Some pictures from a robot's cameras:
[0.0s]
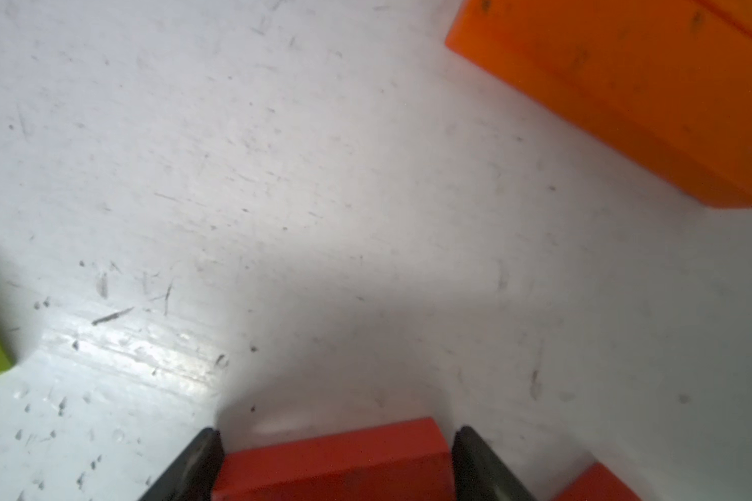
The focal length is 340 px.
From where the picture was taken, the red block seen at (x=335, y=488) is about 8.2 centimetres away.
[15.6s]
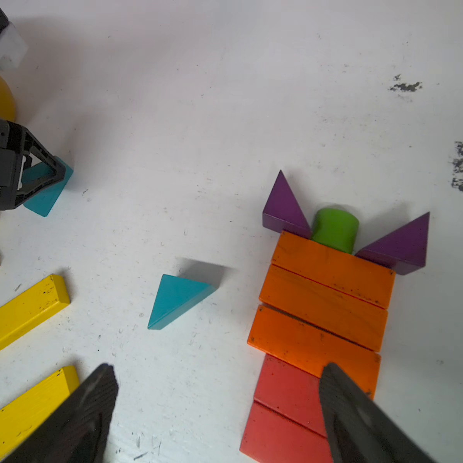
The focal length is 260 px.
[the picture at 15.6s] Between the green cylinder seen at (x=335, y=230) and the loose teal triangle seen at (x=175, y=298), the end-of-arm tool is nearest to the loose teal triangle.
